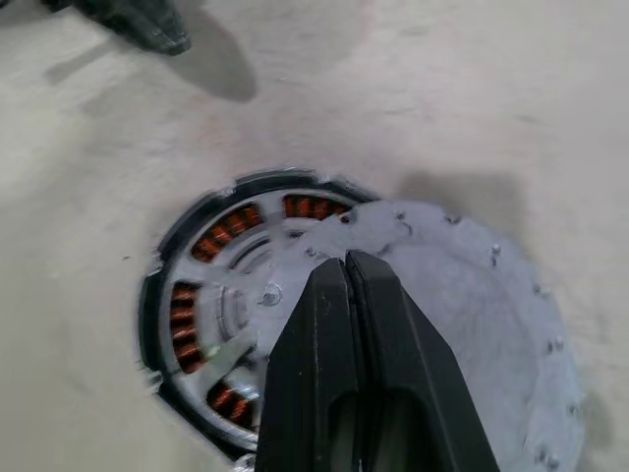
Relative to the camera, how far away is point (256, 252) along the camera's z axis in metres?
0.134

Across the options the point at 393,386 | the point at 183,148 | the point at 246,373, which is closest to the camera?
the point at 393,386

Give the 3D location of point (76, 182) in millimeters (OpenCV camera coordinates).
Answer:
(-101, -23, 167)

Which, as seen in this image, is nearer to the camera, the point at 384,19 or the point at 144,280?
the point at 144,280

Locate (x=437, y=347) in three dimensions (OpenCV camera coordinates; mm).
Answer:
(22, 19, 65)

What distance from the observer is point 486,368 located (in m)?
0.096

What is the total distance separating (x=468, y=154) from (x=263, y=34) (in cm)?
12.8

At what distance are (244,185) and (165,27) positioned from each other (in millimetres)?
65

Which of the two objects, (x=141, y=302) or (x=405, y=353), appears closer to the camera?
(x=405, y=353)

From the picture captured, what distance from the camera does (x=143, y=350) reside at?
0.120m

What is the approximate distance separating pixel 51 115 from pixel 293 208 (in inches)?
5.27

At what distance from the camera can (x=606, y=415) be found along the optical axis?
0.426ft

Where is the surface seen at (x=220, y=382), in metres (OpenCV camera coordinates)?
(-0.026, 0.043, 0.114)

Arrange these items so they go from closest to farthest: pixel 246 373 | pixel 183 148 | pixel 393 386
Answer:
1. pixel 393 386
2. pixel 246 373
3. pixel 183 148

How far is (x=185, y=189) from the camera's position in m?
0.167

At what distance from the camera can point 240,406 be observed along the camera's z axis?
111mm

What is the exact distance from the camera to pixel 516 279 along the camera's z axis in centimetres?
10.8

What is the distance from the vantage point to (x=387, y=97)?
19.3 centimetres

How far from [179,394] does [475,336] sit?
0.085 m

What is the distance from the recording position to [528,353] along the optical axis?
0.325ft

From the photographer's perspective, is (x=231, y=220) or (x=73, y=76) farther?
(x=73, y=76)

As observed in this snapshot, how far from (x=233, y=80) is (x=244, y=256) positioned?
4.27 inches

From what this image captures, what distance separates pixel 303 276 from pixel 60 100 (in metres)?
0.163
